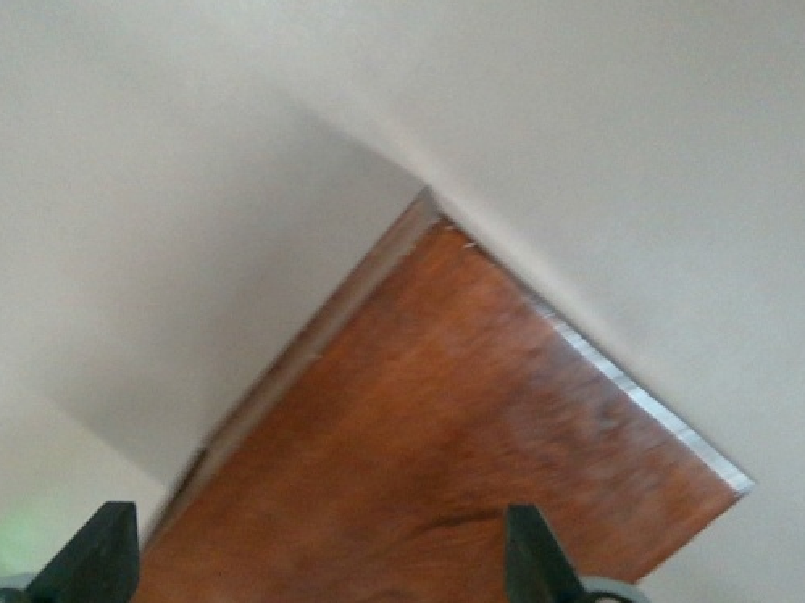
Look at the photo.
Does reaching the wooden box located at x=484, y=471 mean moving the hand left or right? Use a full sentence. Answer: Measured against the claw, the wooden box located at x=484, y=471 lies right.
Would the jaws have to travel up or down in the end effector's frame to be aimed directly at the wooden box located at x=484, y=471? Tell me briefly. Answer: The gripper should go down.
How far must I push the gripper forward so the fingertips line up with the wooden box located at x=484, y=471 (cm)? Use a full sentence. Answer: For the fingertips to be even with the wooden box located at x=484, y=471, the arm must advance 22.1 cm.
